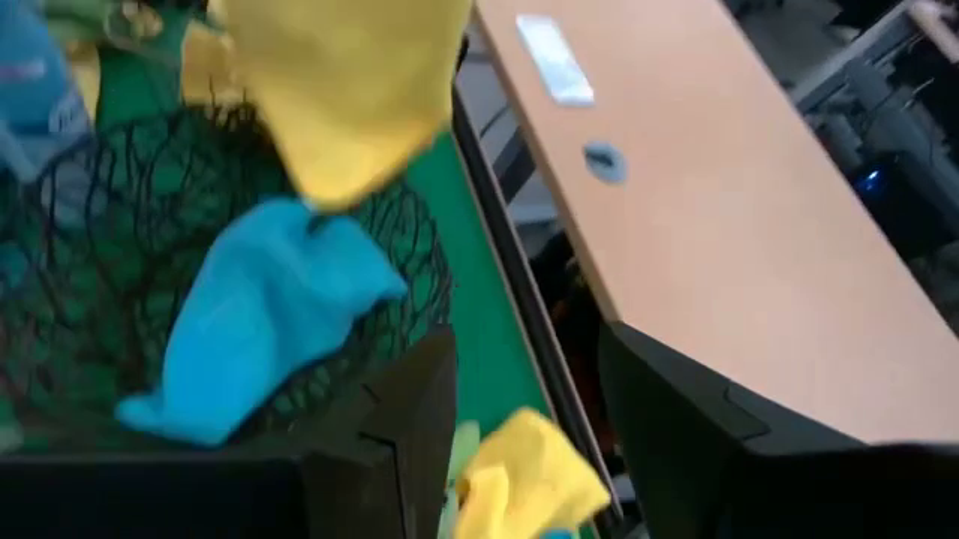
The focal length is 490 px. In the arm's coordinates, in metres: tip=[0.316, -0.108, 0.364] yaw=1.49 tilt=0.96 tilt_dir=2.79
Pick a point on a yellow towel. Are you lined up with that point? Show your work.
Yellow towel: pixel (525, 472)
Spot straight below the gripper: (330, 505)
Offset right in the image ≈ 0.148 m
Offset up in the image ≈ 0.027 m
Image right, in the arm's axes = (cos(yaw), sin(yaw)) = (cos(1.49), sin(1.49)) = (0.081, 0.997)
Image up, in the arm's axes = (-sin(yaw), cos(yaw)) = (-0.997, 0.081)
Move = offset right · image right + offset up · image up = 0.148 · (0.081, 0.997) + 0.027 · (-0.997, 0.081) = (-0.015, 0.150) m
New position = tip + move = (0.316, -0.108) + (-0.015, 0.150) = (0.301, 0.042) m
Distance to move = √((-0.015)² + 0.150²) = 0.151 m
Lined up (within 0.02 m)? 0.151 ≥ 0.02, so no
